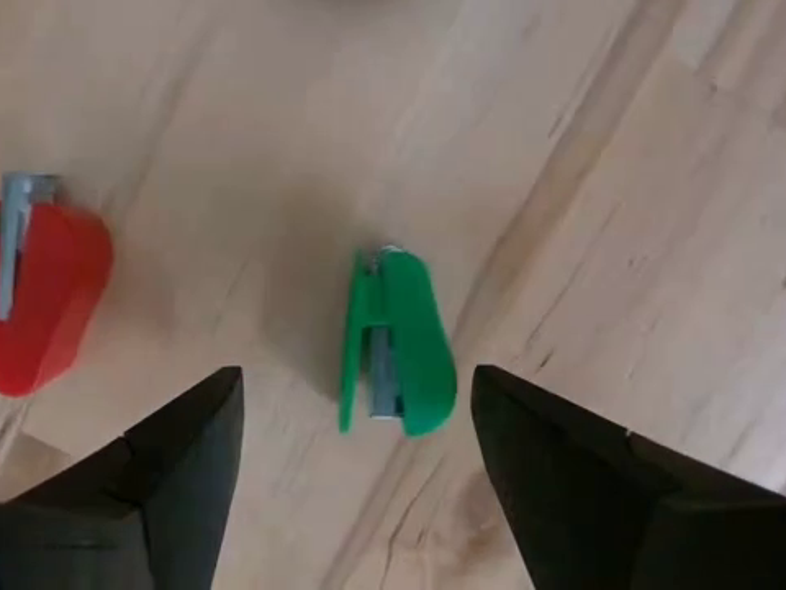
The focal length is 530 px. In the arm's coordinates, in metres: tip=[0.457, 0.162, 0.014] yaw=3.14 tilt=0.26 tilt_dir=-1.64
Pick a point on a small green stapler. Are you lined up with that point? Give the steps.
Small green stapler: at (397, 343)
Where the gripper would land: (363, 376)
Gap right in the picture ≈ 0.006 m
Gap up in the picture ≈ 0.009 m
Picture right, in the arm's axes = (cos(yaw), sin(yaw)) = (cos(3.14), sin(3.14)) = (-1.000, 0.002)
Picture up, in the arm's axes = (-sin(yaw), cos(yaw)) = (-0.002, -1.000)
Move = gap right * picture right + gap up * picture up = 0.006 * (-1.000, 0.002) + 0.009 * (-0.002, -1.000) = (-0.006, -0.009) m
Target = tip + move = (0.457, 0.162) + (-0.006, -0.009) = (0.451, 0.153) m
Distance to move = sqrt((-0.006)^2 + (-0.009)^2) = 0.011 m
Lined up (within 0.02 m)? 0.011 < 0.02, so yes
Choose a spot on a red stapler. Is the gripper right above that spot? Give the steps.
Red stapler: at (30, 295)
Where the gripper would land: (363, 376)
Gap right in the picture ≈ -0.070 m
Gap up in the picture ≈ 0.019 m
Picture right, in the arm's axes = (cos(yaw), sin(yaw)) = (cos(3.14), sin(3.14)) = (-1.000, 0.002)
Picture up, in the arm's axes = (-sin(yaw), cos(yaw)) = (-0.002, -1.000)
Move = gap right * picture right + gap up * picture up = -0.070 * (-1.000, 0.002) + 0.019 * (-0.002, -1.000) = (0.070, -0.019) m
Target = tip + move = (0.457, 0.162) + (0.070, -0.019) = (0.527, 0.143) m
Distance to move = sqrt(0.070^2 + (-0.019)^2) = 0.073 m
Lined up (within 0.02 m)? 0.073 >= 0.02, so no
